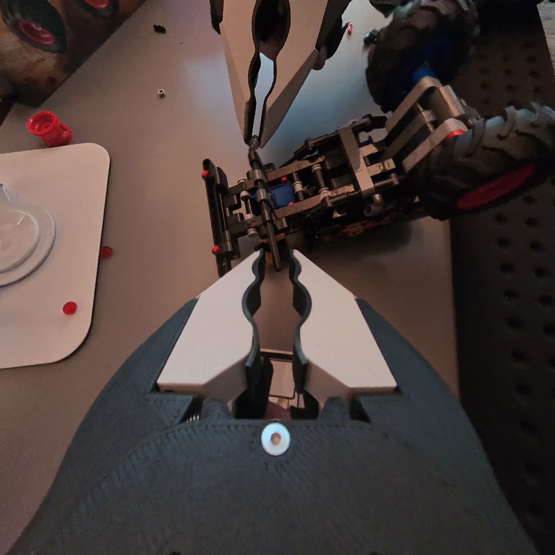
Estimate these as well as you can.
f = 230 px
Query: Which object has the greater depth, the spot at (x=438, y=210) or the spot at (x=473, y=329)? Tell me briefly.
Result: It would be the spot at (x=473, y=329).
Query: How far off is the spot at (x=91, y=30) from whoever took this picture? Tell me briefly.
Result: It's roughly 29.2cm from the lens.
Query: the depth at the spot at (x=433, y=256)? Tell me briefly.
Result: Depth: 20.3cm.
Query: Which one is less deep in the scene, the spot at (x=334, y=187) or the spot at (x=203, y=279)? Tell me briefly.
Result: The spot at (x=334, y=187) is in front.
